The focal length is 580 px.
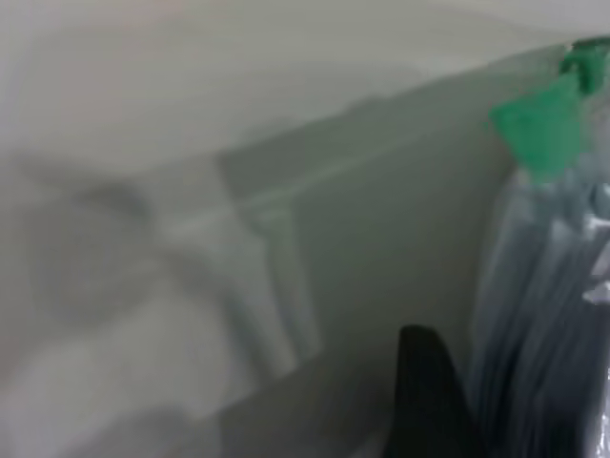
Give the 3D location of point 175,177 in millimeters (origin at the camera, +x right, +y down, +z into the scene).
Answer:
(-27, -11, 115)

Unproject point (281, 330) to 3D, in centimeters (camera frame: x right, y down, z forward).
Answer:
(-0.7, 2.1, 12.9)

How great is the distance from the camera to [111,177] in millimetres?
107

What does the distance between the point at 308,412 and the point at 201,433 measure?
0.03 meters

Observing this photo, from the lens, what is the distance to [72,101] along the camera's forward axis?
104 millimetres

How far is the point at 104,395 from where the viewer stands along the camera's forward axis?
0.10 meters

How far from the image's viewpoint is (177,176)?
0.12 m

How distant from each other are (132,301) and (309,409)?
0.05m

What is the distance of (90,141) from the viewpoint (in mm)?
105

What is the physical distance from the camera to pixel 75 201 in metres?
0.10

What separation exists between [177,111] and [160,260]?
0.03 m

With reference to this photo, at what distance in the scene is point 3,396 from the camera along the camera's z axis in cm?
9.2

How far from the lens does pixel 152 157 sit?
0.369ft

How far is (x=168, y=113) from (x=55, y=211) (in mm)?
30

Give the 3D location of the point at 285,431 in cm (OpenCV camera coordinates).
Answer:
(-0.6, 4.3, 12.8)

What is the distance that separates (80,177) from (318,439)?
0.250 feet

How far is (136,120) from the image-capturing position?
0.365 ft

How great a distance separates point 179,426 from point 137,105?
61 millimetres
